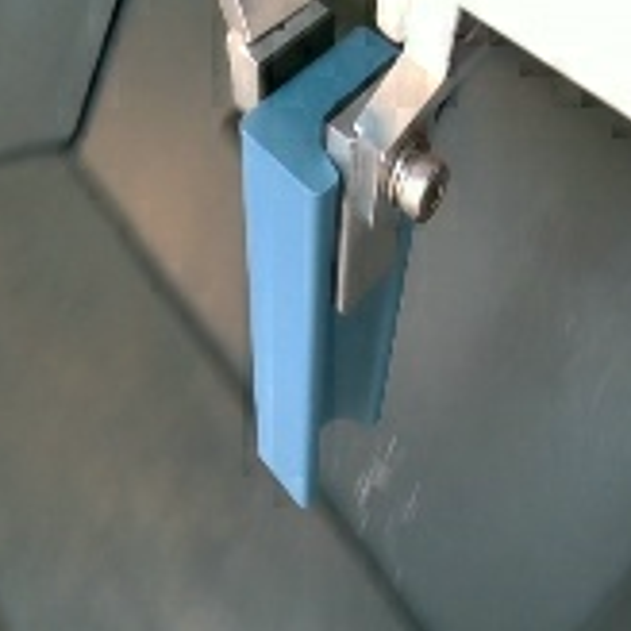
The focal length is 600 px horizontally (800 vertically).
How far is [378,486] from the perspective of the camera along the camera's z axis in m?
0.40

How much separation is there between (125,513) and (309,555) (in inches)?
5.16

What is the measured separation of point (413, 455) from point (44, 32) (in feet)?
1.34

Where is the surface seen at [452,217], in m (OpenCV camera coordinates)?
(0.083, -0.045, 0.372)

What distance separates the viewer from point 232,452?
0.43 m

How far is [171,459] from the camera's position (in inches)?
16.79

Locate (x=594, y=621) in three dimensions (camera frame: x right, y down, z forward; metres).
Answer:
(0.151, 0.125, 0.323)

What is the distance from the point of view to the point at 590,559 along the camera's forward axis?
334mm

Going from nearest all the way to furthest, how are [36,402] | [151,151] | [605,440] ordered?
[605,440] → [36,402] → [151,151]

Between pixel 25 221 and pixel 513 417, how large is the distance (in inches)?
16.65

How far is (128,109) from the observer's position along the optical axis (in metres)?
0.52

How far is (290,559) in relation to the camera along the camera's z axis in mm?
396

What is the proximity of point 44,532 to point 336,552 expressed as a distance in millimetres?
203

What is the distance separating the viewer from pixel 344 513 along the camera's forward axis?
0.41 meters

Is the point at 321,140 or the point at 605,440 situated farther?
the point at 605,440

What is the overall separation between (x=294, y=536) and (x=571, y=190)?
23.5 cm

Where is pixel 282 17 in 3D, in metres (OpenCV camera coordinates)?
(-0.007, -0.048, 0.130)

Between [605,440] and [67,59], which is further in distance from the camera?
[67,59]

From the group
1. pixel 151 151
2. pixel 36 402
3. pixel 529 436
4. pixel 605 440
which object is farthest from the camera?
pixel 151 151

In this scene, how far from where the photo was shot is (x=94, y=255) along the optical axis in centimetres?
50.5

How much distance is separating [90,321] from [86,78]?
0.567 ft

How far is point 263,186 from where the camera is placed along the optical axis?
130 mm

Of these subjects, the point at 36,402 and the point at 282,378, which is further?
the point at 36,402
